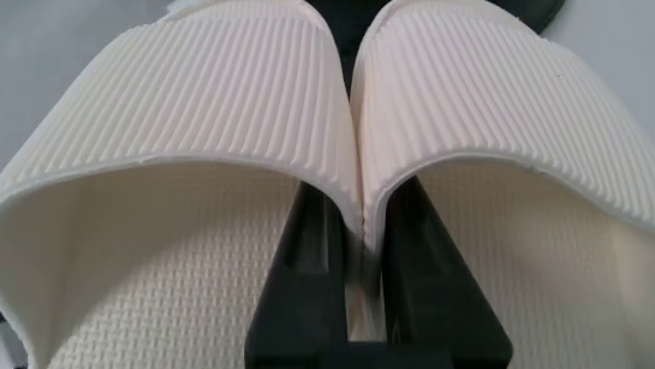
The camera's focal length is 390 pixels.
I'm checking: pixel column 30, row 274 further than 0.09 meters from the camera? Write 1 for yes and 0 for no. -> 1
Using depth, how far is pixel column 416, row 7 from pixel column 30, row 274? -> roughly 0.167 meters
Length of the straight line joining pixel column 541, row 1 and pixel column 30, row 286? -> roughly 0.359 meters
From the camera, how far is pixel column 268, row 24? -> roughly 0.146 meters
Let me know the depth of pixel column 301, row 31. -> roughly 0.144 meters
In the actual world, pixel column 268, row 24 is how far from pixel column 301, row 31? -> roughly 0.013 meters
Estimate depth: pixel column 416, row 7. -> roughly 0.160 meters
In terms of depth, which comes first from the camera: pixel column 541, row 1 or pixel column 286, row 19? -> pixel column 286, row 19
